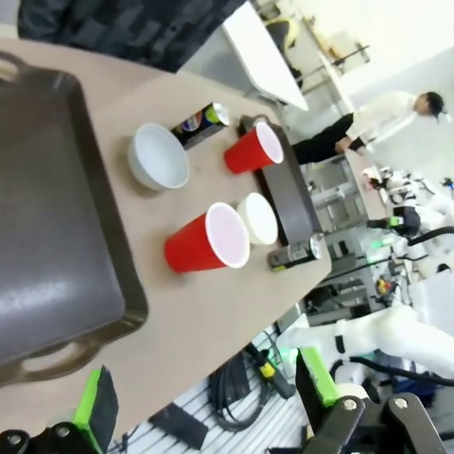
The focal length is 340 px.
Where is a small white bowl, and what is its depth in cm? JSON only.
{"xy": [158, 161], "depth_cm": 56.7}
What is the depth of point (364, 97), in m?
3.506
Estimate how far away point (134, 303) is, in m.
0.447
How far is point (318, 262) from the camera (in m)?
1.019
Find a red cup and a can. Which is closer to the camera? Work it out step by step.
Red cup: pixel (257, 150), depth ~ 70.4 cm
Can: pixel (206, 122), depth ~ 57.1 cm
Depths: 57.1 < 70.4
Answer: can
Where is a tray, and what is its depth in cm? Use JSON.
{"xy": [15, 250], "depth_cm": 35.5}
